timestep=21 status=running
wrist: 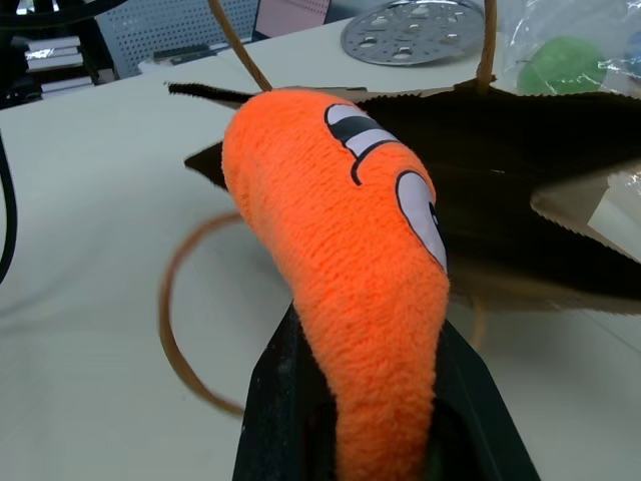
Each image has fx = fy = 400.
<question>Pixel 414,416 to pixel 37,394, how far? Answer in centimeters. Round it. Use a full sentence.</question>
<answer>Pixel 37,394 lies at a distance from pixel 414,416 of about 24 cm.</answer>
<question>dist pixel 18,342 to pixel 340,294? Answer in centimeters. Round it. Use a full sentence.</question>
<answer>The distance from pixel 18,342 to pixel 340,294 is 26 cm.</answer>
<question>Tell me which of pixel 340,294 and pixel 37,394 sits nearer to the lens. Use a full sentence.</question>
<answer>The nearer to the camera, of pixel 340,294 and pixel 37,394, is pixel 340,294.</answer>
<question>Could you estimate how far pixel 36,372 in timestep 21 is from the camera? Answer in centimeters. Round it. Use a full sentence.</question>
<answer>Along the camera's viewing axis, pixel 36,372 in timestep 21 is 23 cm out.</answer>
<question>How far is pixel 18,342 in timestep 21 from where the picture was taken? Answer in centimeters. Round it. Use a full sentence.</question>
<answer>In camera coordinates, pixel 18,342 in timestep 21 has a depth of 24 cm.</answer>
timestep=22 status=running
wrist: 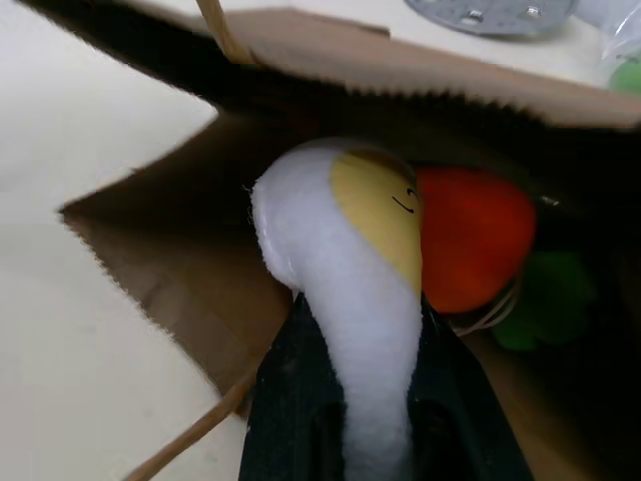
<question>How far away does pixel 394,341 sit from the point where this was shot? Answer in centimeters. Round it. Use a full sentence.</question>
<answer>Pixel 394,341 is at a depth of 6 cm.</answer>
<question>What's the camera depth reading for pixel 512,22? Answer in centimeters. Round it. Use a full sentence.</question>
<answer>From the lens, pixel 512,22 is about 41 cm away.</answer>
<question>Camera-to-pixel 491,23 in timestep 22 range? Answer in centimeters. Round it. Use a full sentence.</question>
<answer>Pixel 491,23 in timestep 22 sits 41 cm from the camera.</answer>
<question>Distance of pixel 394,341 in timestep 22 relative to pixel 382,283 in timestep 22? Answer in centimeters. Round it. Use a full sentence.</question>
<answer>The actual distance between pixel 382,283 in timestep 22 and pixel 394,341 in timestep 22 is close to 1 cm.</answer>
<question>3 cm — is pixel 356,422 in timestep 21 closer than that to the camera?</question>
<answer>no</answer>
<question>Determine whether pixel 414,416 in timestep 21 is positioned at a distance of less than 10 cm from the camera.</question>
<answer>yes</answer>
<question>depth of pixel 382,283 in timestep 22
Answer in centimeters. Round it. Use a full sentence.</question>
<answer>The distance between the lens and pixel 382,283 in timestep 22 is 6 cm.</answer>
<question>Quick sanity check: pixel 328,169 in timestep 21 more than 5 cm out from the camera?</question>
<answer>yes</answer>
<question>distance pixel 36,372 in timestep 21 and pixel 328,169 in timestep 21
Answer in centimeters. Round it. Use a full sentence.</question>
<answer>The actual distance between pixel 36,372 in timestep 21 and pixel 328,169 in timestep 21 is close to 24 cm.</answer>
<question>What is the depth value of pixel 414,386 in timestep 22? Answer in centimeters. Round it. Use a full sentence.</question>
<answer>The distance between the lens and pixel 414,386 in timestep 22 is 6 cm.</answer>
